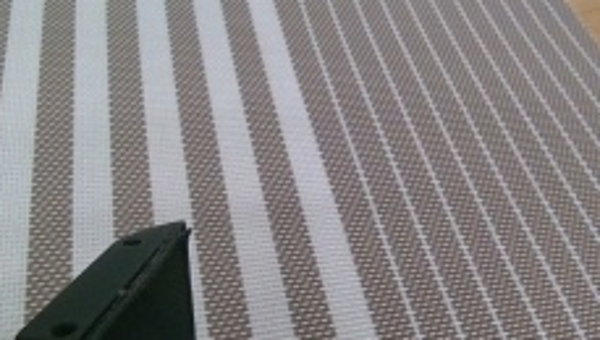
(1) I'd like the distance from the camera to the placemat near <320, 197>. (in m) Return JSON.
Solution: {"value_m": 0.187}
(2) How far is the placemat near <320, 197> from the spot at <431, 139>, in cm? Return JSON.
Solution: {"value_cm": 5.2}
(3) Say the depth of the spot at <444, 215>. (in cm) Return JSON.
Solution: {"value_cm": 18.7}
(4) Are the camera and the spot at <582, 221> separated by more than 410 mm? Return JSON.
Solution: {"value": false}
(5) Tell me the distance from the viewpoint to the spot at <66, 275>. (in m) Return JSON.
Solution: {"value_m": 0.159}
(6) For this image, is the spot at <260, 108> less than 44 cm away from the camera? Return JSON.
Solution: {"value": true}
